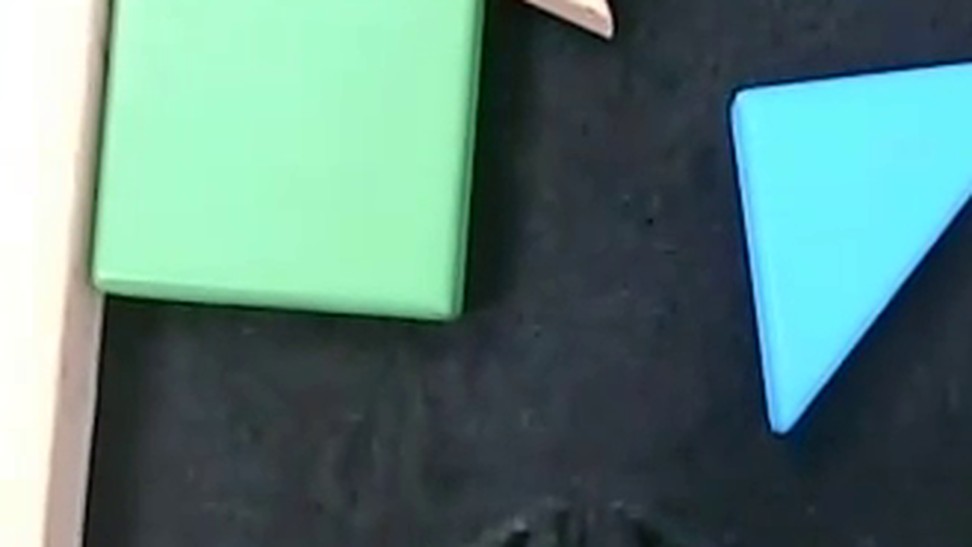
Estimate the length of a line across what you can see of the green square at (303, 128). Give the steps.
Real size ≈ 3.6 cm
Edges: (108, 113), (471, 141)
Size in pixels = √((471 − 108)² + (141 − 113)²) = 364 px
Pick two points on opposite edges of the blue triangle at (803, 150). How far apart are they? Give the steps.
Real size ≈ 2.5 cm
Edges: (735, 97), (929, 248)
Size in pixels = √((929 − 735)² + (248 − 97)²) = 246 px
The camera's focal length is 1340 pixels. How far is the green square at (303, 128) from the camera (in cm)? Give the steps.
Distance from the camera = focal length × real size ÷ size in pixels = 1340 × 3.6 ÷ 364 = 13.3 cm
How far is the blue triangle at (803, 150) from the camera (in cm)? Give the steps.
Distance from the camera = focal length × real size ÷ size in pixels = 1340 × 2.5 ÷ 246 = 13.6 cm
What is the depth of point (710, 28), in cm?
14.2
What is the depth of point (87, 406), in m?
0.139
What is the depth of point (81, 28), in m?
0.136
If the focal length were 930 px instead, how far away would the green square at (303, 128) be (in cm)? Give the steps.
Distance from the camera = focal length × real size ÷ size in pixels = 930 × 3.6 ÷ 364 = 9.2 cm
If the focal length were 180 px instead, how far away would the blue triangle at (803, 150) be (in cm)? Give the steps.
Distance from the camera = focal length × real size ÷ size in pixels = 180 × 2.5 ÷ 246 = 1.8 cm
